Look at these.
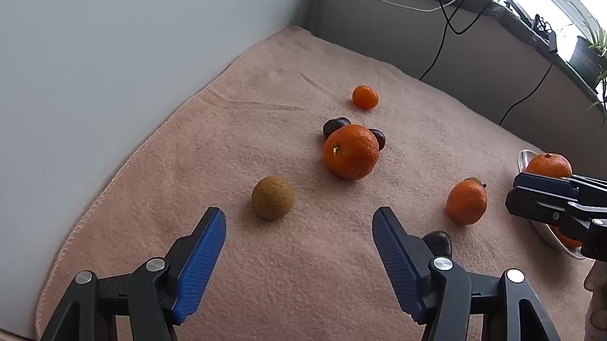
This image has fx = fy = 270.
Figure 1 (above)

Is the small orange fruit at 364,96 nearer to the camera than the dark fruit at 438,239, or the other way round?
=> dark fruit
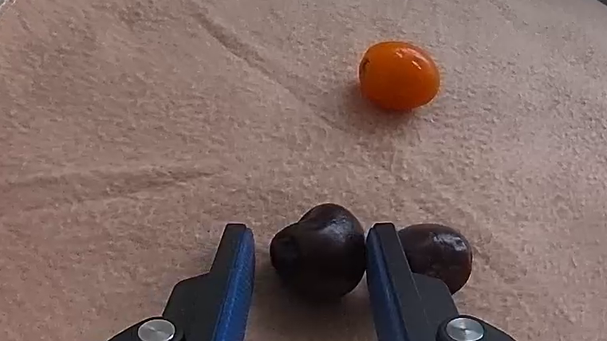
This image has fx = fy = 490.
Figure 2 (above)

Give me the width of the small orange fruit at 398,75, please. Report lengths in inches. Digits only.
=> 1.2
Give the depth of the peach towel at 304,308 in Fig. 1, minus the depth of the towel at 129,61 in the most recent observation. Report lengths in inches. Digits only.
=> -1.4
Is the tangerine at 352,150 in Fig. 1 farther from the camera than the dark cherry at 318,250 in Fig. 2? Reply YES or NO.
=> YES
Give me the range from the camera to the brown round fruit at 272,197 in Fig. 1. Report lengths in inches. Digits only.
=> 5.9
